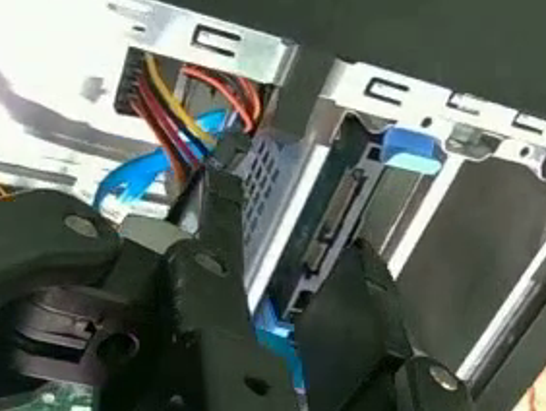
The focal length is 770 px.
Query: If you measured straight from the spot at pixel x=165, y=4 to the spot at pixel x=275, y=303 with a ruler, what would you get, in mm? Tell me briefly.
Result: 116 mm or so.
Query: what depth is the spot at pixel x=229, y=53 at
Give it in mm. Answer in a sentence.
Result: It's 186 mm away.
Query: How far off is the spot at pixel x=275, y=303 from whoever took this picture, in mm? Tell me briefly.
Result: Estimated at 258 mm.
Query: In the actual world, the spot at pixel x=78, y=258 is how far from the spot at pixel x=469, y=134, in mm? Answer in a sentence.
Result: I get 149 mm.
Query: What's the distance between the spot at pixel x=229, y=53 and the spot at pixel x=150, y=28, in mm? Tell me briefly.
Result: About 20 mm.
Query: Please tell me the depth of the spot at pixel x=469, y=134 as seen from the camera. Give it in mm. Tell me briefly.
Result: About 230 mm from the camera.
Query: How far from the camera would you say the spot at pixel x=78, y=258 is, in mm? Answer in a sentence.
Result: I'd say 110 mm.
